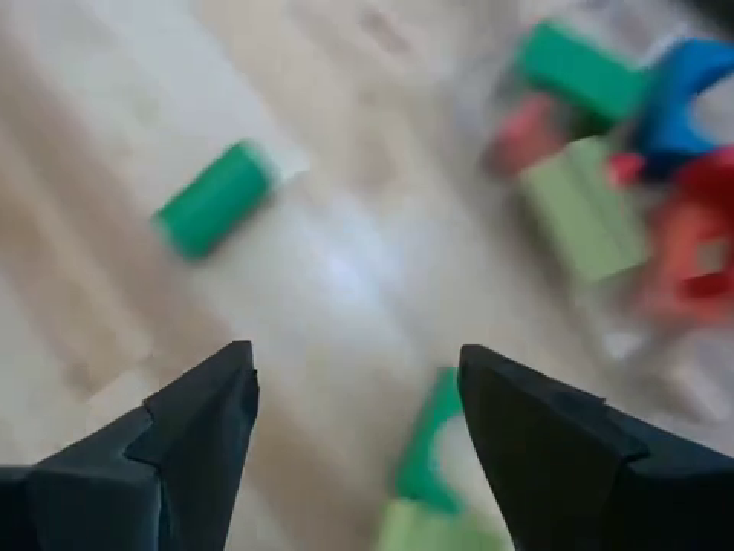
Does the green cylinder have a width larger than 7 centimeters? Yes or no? no
